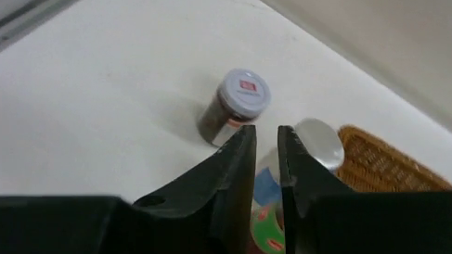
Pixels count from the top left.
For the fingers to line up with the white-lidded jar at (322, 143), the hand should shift 0.050 meters to the right.
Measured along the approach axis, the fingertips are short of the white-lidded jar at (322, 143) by 0.110 meters.
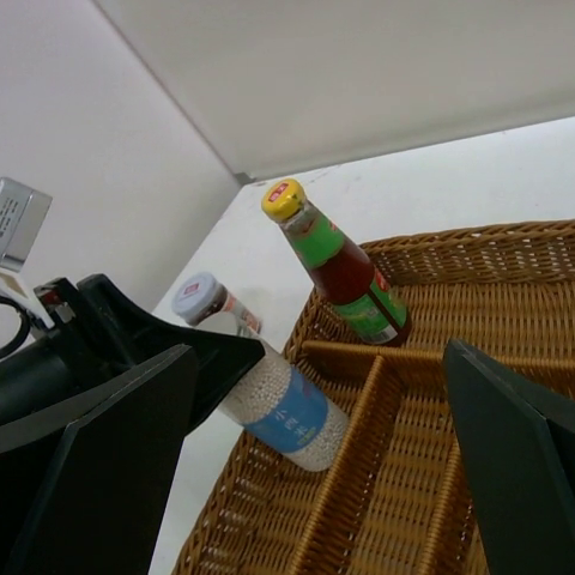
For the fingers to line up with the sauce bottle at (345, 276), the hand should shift 0.015 meters to the right.
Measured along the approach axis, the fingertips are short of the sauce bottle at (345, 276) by 0.172 meters.
